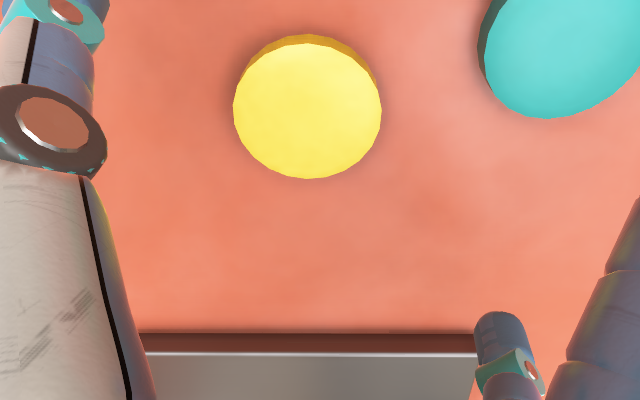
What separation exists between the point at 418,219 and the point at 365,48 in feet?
0.219

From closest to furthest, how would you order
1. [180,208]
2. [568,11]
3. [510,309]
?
[568,11] < [180,208] < [510,309]

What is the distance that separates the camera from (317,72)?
5.23 inches

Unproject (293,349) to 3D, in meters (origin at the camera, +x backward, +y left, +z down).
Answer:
(-0.207, 0.011, 0.064)

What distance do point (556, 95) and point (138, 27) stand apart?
11.9cm

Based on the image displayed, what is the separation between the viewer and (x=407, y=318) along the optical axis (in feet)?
0.684

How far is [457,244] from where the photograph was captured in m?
0.183

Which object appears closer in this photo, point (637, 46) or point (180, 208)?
point (637, 46)

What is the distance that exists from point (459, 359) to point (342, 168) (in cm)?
10.7

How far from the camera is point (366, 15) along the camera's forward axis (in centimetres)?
13.3

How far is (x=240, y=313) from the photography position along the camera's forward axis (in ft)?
0.684

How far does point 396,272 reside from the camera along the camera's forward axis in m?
0.192

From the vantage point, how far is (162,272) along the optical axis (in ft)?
0.638

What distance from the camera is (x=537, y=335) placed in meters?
0.214

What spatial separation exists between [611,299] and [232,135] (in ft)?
0.415

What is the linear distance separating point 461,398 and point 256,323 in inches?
3.98

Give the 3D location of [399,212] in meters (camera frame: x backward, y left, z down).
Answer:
(-0.174, -0.029, 0.004)

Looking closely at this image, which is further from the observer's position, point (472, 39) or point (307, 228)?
point (307, 228)

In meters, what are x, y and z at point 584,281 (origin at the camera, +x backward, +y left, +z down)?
(-0.193, -0.106, 0.033)

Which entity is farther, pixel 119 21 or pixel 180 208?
pixel 180 208

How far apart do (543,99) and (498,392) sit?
0.265 ft

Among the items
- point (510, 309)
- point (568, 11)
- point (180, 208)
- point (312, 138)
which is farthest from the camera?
point (510, 309)

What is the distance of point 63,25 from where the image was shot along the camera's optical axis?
7.7cm
